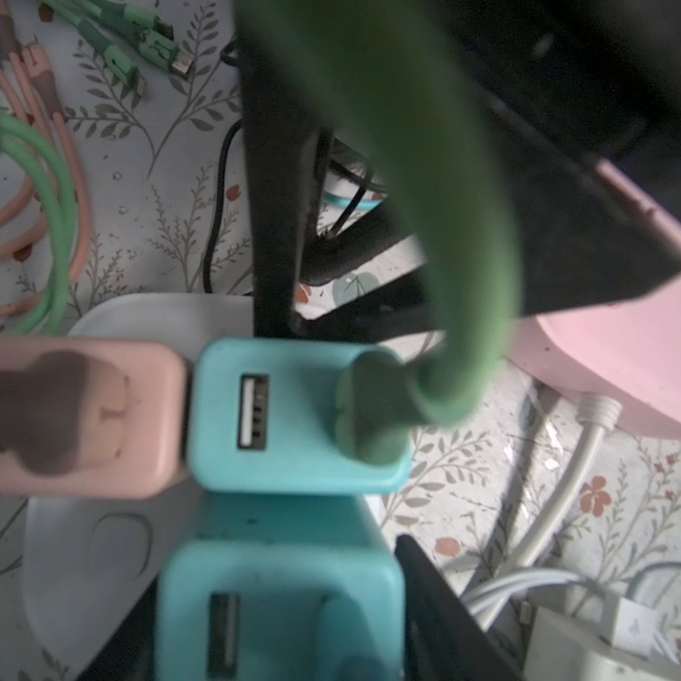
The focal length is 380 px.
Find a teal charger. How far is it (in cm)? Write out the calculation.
Pixel: (281, 592)
Opposite edges: (159, 587), (404, 587)
Span in the image = 404 - 159 = 245 px
True span ~ 3.9 cm
Depth = focal length * true span / span in the image = 380 * 3.9 / 245 = 6.0 cm
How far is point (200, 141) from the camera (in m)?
0.162
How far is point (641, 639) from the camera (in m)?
0.120
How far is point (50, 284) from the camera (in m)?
0.140
